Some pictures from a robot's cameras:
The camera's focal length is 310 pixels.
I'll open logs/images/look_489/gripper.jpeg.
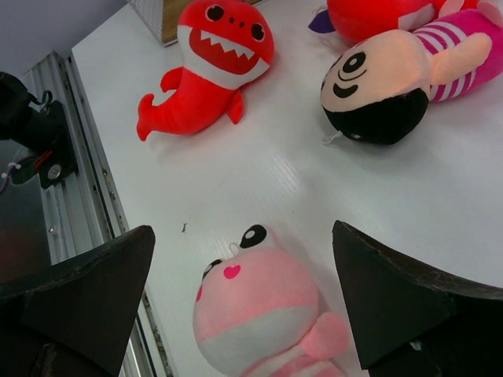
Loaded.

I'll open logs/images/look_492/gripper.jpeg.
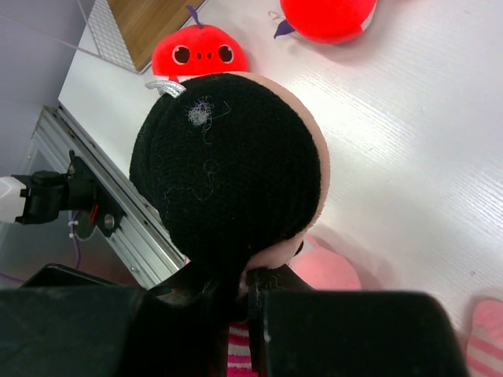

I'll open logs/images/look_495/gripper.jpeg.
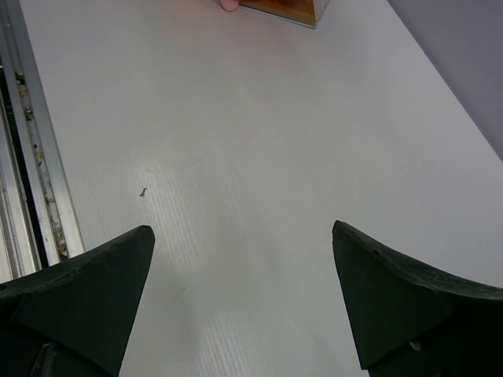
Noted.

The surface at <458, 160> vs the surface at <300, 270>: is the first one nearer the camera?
No
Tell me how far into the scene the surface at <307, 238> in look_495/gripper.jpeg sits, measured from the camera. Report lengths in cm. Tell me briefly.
Estimated at 38 centimetres.
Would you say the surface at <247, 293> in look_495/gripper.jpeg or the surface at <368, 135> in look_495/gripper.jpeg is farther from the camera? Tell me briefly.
The farther one is the surface at <368, 135> in look_495/gripper.jpeg.
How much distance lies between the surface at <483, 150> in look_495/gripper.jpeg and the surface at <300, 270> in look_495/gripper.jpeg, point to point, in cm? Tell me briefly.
Roughly 45 centimetres.
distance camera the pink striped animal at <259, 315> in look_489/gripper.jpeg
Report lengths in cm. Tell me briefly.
23 centimetres or so.
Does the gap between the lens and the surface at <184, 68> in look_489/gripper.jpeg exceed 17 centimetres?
Yes
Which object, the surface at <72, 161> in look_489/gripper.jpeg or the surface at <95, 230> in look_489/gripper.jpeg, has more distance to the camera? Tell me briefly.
My answer is the surface at <72, 161> in look_489/gripper.jpeg.
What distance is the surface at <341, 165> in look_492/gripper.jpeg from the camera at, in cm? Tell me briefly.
Roughly 38 centimetres.
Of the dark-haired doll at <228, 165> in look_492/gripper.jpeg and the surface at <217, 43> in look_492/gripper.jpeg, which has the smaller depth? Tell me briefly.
That would be the dark-haired doll at <228, 165> in look_492/gripper.jpeg.
